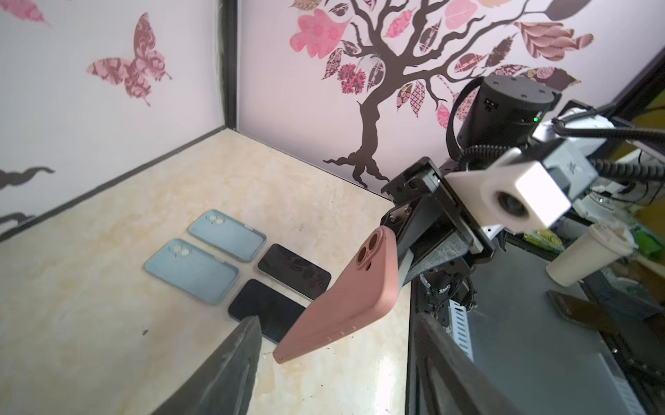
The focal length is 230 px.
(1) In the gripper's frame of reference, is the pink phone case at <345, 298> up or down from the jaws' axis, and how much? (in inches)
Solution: Down: 2 in
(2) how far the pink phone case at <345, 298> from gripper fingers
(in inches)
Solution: Approx. 3 in
